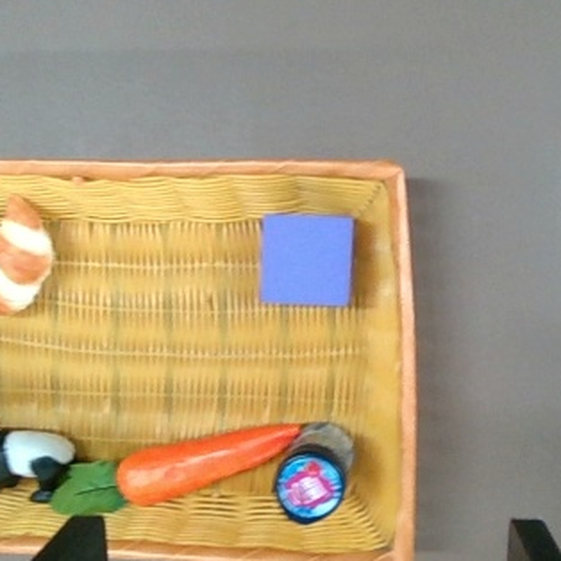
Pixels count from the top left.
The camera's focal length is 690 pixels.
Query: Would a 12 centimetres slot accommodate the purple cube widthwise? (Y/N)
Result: Y
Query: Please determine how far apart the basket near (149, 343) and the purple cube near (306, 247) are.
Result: Approx. 16.5 centimetres
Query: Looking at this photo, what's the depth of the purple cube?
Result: Approx. 46.7 centimetres
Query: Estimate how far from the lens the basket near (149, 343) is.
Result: Approx. 54.3 centimetres
